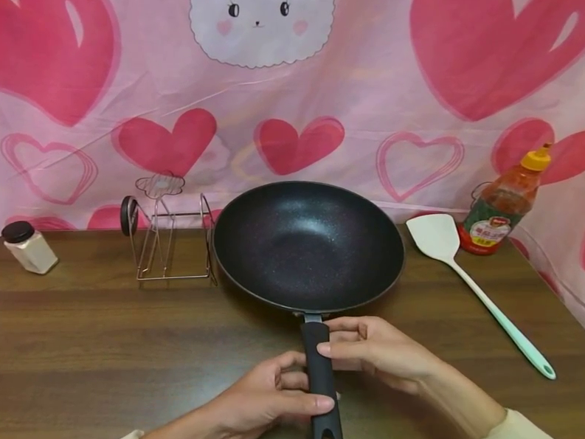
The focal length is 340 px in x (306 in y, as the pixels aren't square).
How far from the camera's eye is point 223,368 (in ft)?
1.532

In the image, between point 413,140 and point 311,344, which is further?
point 413,140

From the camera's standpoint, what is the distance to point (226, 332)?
1.681 ft

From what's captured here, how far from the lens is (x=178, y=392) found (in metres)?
0.437

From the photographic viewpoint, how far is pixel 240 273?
23.91 inches

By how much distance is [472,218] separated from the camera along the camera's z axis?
652mm

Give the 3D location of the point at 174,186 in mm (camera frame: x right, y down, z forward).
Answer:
(-222, -68, 620)

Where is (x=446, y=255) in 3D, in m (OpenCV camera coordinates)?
(0.275, 0.071, 0.659)

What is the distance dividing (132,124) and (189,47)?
150 mm

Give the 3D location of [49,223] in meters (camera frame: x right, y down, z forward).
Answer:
(-0.471, 0.009, 0.614)

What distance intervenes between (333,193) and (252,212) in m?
0.164

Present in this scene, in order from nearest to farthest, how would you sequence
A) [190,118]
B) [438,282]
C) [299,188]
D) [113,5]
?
[113,5] → [190,118] → [438,282] → [299,188]

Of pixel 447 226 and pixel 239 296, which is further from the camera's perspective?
pixel 447 226

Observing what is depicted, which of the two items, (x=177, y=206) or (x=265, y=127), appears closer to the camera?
(x=265, y=127)

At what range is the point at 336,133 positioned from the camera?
0.598m

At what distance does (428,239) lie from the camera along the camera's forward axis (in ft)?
2.194

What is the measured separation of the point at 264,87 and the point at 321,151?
0.177 meters

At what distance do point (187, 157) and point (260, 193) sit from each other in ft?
0.595

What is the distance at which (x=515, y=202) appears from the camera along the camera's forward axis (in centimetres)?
60.3

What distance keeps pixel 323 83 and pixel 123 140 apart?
1.038 ft

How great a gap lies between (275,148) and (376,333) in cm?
36.7

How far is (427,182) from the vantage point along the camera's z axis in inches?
26.53

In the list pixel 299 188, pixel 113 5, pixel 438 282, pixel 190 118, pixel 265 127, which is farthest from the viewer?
pixel 299 188
